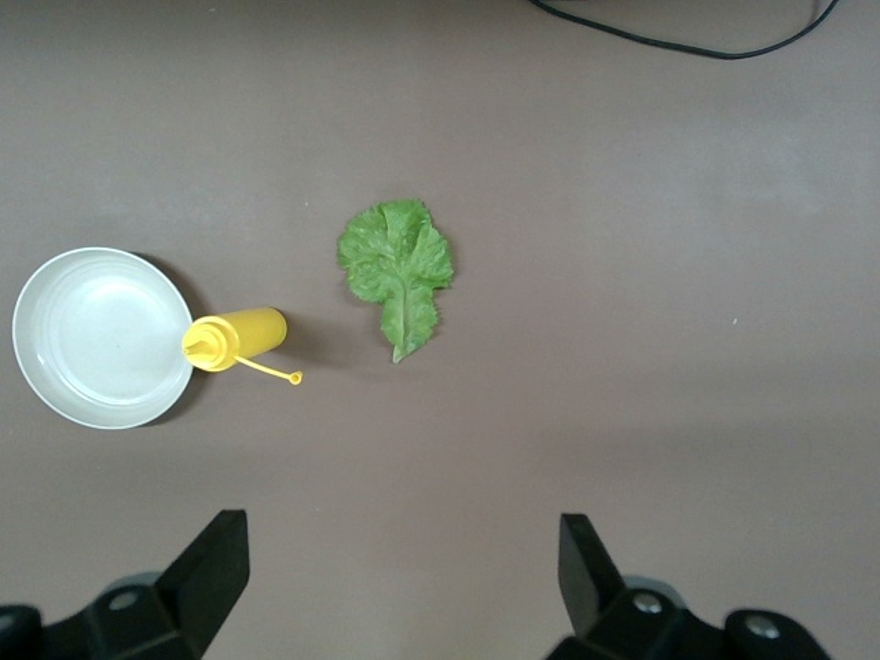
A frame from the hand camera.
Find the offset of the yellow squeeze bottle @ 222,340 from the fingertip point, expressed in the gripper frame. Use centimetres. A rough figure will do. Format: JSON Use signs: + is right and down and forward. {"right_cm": -17, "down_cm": -2, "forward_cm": 28}
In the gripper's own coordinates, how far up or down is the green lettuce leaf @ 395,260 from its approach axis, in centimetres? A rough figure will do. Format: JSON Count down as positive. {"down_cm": -9}
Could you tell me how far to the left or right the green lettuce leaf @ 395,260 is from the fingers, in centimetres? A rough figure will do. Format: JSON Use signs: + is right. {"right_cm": -4}
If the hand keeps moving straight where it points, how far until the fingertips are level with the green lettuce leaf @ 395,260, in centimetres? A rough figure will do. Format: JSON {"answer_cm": 41}
